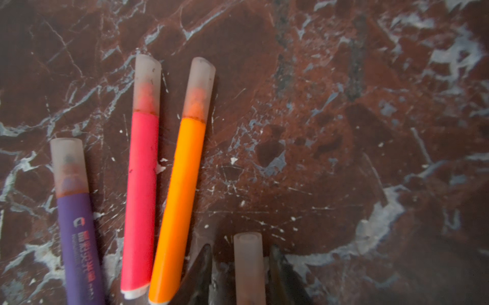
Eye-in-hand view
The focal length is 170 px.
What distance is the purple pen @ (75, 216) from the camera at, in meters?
0.104 meters

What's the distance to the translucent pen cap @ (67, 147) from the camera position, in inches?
4.4 inches

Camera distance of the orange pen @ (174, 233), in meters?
0.094 meters

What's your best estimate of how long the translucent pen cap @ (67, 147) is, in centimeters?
3.5 centimeters

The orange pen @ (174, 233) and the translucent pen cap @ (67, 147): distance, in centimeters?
9.0 centimeters

